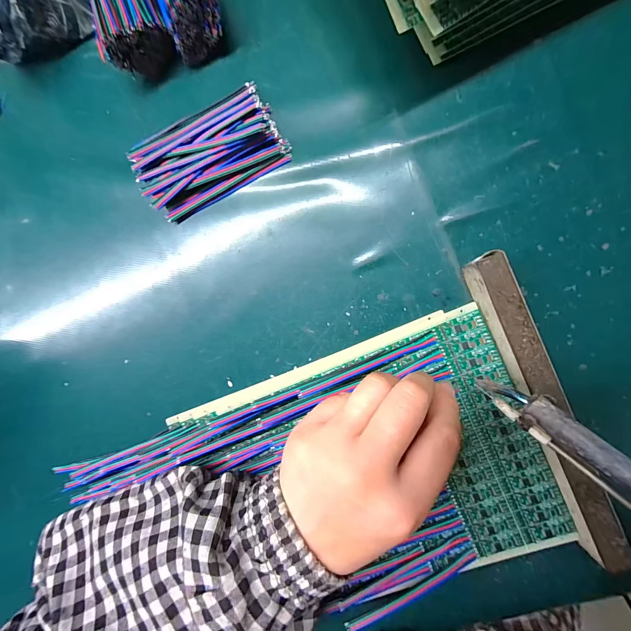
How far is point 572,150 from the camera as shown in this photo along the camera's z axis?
0.198 m

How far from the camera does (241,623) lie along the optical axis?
5.89 inches

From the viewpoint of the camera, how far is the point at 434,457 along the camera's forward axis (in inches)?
5.79

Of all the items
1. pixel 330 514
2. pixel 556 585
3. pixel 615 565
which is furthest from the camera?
pixel 556 585

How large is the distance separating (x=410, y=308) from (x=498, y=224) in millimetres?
79

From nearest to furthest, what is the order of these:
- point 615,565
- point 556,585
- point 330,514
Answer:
point 330,514
point 615,565
point 556,585

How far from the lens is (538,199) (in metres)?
0.202

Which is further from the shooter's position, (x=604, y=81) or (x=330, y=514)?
(x=604, y=81)

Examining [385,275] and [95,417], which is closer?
[385,275]

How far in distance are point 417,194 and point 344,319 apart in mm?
98

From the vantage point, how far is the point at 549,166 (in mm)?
201

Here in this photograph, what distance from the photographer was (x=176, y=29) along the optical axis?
20.0 centimetres

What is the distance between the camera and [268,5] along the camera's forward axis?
21.6cm

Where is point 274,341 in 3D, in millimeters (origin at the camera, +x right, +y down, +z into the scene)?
(-30, 19, 229)

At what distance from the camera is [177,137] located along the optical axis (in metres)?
0.215

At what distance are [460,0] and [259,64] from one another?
5.05 inches

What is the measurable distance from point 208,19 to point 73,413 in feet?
1.008

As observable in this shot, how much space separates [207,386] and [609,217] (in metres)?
0.296

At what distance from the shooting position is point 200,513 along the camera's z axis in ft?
0.550

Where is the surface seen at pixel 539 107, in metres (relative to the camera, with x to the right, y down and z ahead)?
(0.143, -0.133, 0.198)

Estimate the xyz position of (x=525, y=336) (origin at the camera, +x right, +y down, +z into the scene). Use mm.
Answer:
(122, 12, 181)

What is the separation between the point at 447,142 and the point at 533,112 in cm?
5.4
